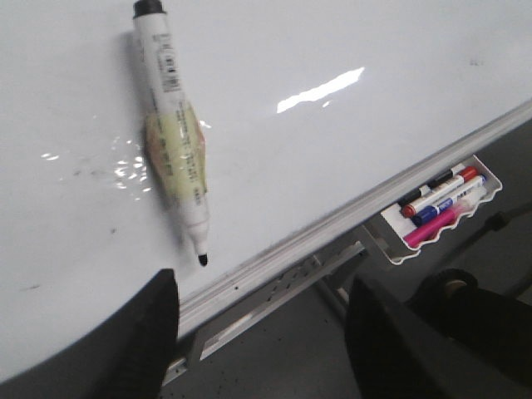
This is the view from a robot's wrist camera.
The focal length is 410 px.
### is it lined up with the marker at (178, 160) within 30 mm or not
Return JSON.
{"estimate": false}

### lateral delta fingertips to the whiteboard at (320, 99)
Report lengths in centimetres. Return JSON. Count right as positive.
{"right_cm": 3.9}

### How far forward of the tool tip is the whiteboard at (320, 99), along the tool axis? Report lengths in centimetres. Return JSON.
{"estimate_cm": 17.8}

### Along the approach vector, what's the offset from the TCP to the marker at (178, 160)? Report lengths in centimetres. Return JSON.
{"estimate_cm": 9.5}

